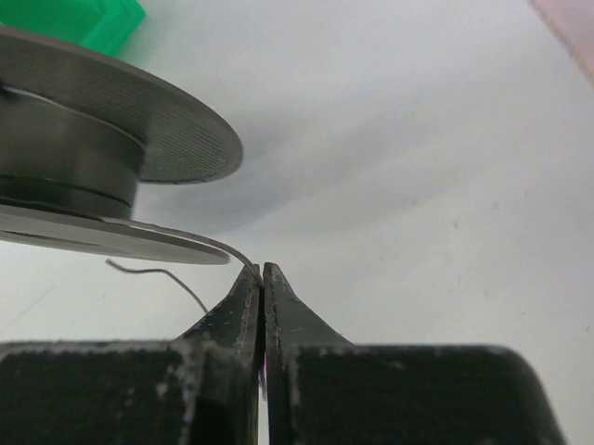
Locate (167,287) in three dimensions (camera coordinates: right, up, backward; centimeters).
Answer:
(-12.2, -6.2, -36.6)

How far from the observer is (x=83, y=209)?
7.33 inches

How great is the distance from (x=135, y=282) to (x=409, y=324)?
262 millimetres

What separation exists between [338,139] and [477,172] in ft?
0.51

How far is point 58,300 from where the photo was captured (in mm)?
349

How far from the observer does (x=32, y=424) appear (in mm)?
29

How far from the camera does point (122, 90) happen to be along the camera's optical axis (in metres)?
0.17

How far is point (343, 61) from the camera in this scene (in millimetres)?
464

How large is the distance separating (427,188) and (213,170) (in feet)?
0.84

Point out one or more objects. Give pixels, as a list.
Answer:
- cable (225,248)

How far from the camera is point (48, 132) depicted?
0.18 metres

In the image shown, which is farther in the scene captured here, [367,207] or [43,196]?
[367,207]

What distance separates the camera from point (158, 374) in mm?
32

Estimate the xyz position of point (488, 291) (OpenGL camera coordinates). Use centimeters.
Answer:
(18.8, -6.8, -40.8)

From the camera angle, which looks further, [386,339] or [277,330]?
[386,339]

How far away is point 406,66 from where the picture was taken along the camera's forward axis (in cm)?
47.3

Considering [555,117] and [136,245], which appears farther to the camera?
[555,117]

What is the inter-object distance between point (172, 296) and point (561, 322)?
1.240ft
